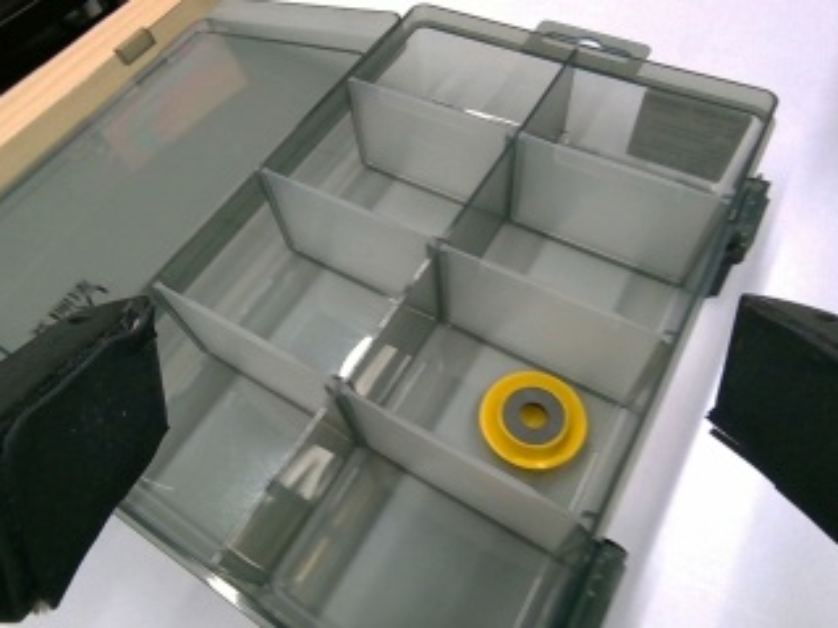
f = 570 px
Edge to edge, the small round yellow plastic disc spans 0.031 metres.
